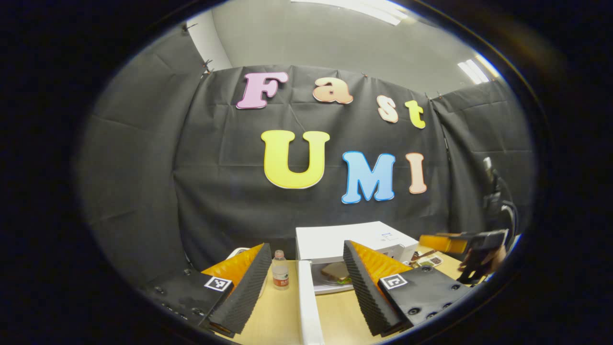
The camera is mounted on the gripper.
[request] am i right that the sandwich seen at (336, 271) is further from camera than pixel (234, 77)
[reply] no
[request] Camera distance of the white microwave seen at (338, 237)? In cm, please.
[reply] ~52.3cm
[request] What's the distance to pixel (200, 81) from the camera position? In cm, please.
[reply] ~67.6cm
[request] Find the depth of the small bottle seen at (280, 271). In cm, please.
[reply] ~44.7cm
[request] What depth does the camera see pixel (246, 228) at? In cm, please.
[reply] ~70.8cm
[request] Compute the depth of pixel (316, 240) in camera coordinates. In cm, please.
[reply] ~50.0cm
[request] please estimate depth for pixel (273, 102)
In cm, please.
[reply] ~77.9cm
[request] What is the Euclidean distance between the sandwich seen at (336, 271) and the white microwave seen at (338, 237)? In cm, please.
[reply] ~17.9cm
